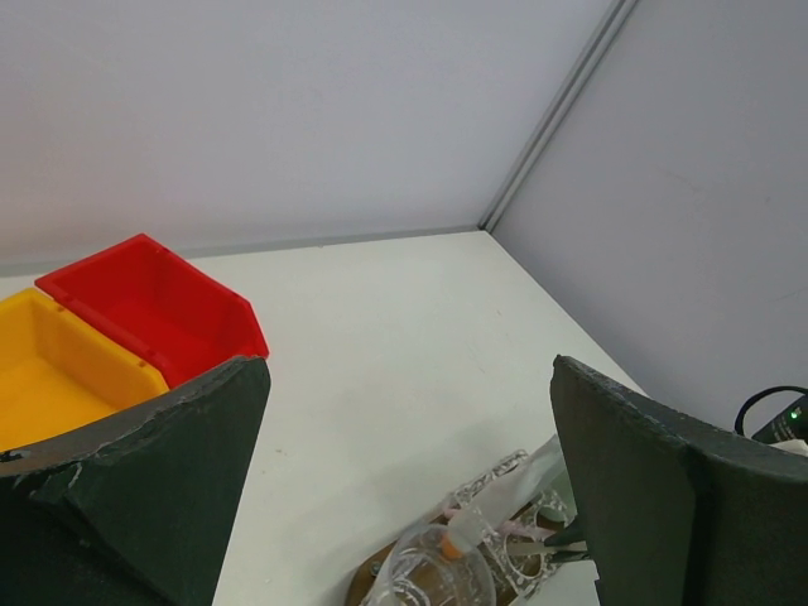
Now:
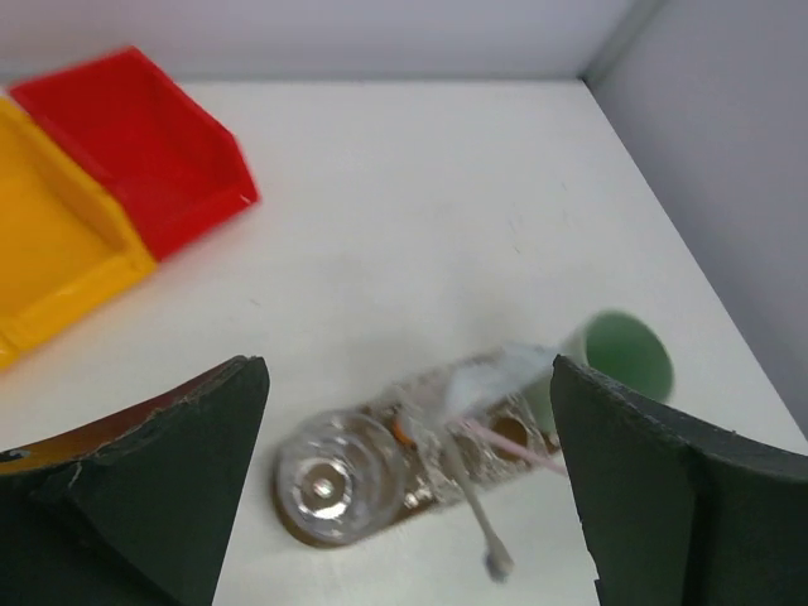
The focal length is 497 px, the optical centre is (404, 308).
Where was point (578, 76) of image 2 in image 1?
[479, 227]
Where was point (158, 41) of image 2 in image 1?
[148, 227]
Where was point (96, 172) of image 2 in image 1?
[137, 346]
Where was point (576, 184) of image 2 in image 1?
[508, 309]
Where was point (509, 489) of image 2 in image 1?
[545, 584]
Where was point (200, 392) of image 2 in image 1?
on the gripper
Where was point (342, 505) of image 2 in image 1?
out of view
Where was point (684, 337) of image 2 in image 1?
hidden
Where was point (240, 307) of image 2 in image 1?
[268, 458]
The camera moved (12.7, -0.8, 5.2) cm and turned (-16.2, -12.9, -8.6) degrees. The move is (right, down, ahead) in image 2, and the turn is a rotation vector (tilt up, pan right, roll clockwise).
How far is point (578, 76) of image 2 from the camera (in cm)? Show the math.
Match in image 1: (479, 227)
Lens distortion: small
Corrected for the turn = (479, 227) rotated by (16.2, 12.9, 8.6) degrees = (638, 84)
Shift in x = 638 - 578 = 60 px
Pixels from centre = 638 - 404 = 234 px
Depth = (focal length · move right - pixels from centre · move ahead) / shift = (497 · 12.7 - 234 · 5.2) / 60 = (6311.9 - 1216.8) / 60 = 5095.1 / 60 = 84.9 cm
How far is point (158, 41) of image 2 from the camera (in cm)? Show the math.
Match in image 1: (148, 227)
Lens distortion: small
Corrected for the turn = (148, 227) rotated by (16.2, 12.9, 8.6) degrees = (285, 54)
Shift in x = 285 - 158 = 127 px
Pixels from centre = 285 - 404 = -119 px
Depth = (focal length · move right - pixels from centre · move ahead) / shift = (497 · 12.7 - (-119) · 5.2) / 127 = (6311.9 - (-618.8)) / 127 = 6930.7 / 127 = 54.6 cm
